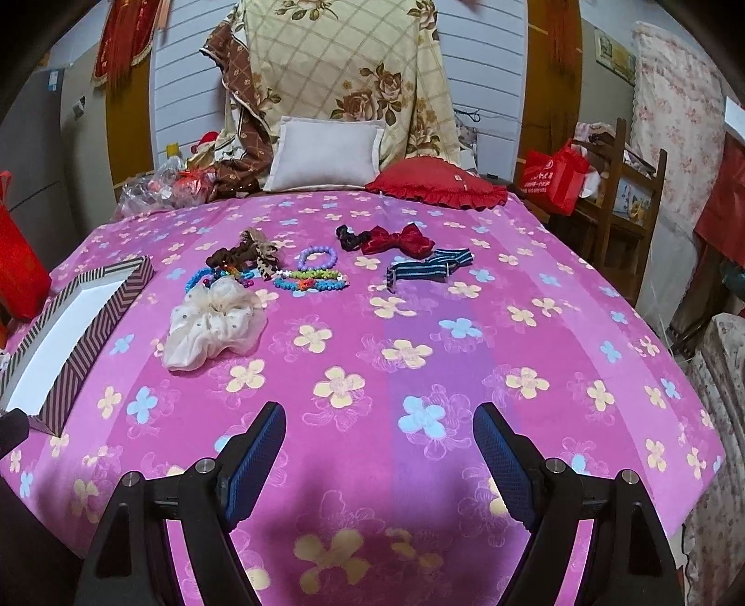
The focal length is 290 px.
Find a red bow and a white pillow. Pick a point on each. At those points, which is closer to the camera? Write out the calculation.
Red bow: at (415, 244), depth: about 41.6 cm
White pillow: at (319, 154), depth: about 86.9 cm
Comparison: 41.6 < 86.9
Answer: red bow
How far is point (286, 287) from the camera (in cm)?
33.8
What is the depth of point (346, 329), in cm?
28.6
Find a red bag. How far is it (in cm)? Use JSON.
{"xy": [552, 179], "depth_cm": 87.2}
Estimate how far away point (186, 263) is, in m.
0.402
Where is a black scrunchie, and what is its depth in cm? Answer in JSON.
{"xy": [350, 240], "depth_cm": 42.5}
